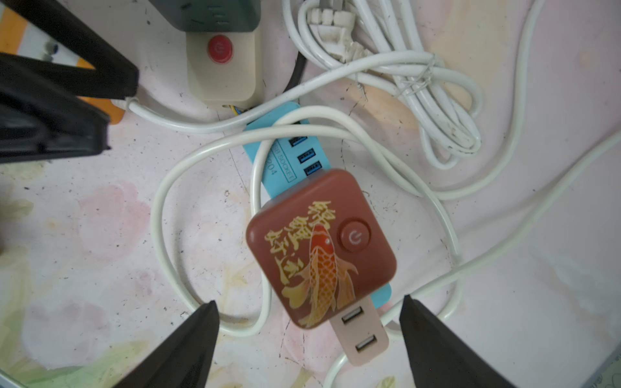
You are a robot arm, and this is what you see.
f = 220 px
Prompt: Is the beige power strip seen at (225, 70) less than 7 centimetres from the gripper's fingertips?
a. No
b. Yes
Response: a.

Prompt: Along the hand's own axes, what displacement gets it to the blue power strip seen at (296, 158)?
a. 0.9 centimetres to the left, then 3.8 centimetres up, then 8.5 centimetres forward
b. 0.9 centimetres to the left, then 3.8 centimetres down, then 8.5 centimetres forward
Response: a.

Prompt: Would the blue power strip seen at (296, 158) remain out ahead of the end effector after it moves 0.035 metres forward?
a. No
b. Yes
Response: b.

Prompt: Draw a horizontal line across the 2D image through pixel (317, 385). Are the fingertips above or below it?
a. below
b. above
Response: b.

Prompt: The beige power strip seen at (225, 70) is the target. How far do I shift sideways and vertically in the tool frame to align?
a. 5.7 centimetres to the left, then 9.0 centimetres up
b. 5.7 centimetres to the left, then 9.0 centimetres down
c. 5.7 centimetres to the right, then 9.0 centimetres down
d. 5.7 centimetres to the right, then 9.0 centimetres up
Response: a.

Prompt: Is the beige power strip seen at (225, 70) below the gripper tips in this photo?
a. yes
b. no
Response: b.

